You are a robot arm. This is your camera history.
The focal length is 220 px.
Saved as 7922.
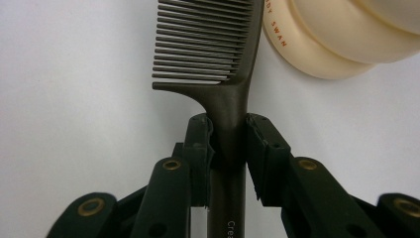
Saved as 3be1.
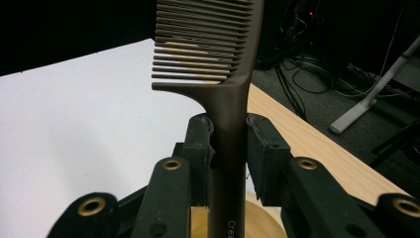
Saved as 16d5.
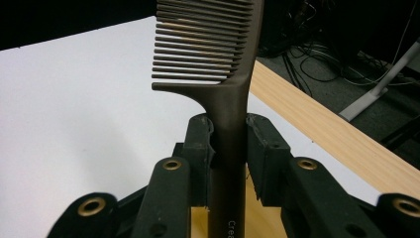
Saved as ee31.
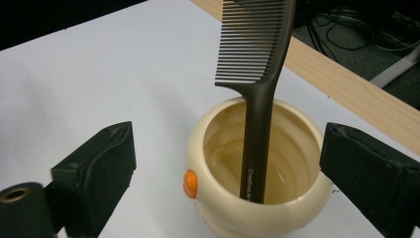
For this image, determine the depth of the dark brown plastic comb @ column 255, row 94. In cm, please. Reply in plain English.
The camera depth at the dark brown plastic comb @ column 255, row 94 is 14.8 cm.
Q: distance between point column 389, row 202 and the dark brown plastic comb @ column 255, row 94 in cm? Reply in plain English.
Between point column 389, row 202 and the dark brown plastic comb @ column 255, row 94, the distance is 9.7 cm.
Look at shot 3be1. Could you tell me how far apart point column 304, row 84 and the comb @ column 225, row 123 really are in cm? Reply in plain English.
In the real scene, point column 304, row 84 and the comb @ column 225, row 123 are separated by 158.3 cm, point to point.
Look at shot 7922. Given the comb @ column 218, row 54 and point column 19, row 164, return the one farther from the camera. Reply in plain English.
Depth comparison of the comb @ column 218, row 54 and point column 19, row 164: the farther is point column 19, row 164.
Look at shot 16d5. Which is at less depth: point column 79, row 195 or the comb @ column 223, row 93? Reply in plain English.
Comparing how far point column 79, row 195 and the comb @ column 223, row 93 are from the camera, the nearer is the comb @ column 223, row 93.
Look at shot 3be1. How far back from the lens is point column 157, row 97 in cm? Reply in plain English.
From where the picture was taken, point column 157, row 97 is about 35.4 cm away.
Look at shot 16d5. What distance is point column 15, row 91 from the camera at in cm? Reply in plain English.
The z-distance from the camera to point column 15, row 91 is 28.7 cm.
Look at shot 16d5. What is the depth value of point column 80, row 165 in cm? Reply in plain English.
Measured from the camera, point column 80, row 165 is 22.7 cm away.
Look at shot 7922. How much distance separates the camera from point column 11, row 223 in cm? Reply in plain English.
Along the camera's viewing axis, point column 11, row 223 is 11.8 cm out.
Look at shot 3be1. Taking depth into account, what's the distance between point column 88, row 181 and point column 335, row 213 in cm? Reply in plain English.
The distance separating point column 88, row 181 and point column 335, row 213 is roughly 26.5 cm.
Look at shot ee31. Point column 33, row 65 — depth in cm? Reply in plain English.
The depth of point column 33, row 65 is 34.9 cm.
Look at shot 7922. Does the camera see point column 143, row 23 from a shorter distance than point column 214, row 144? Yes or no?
No
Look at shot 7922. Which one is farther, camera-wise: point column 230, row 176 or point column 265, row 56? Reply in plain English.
Of point column 230, row 176 and point column 265, row 56, the more distant from the viewpoint is point column 265, row 56.
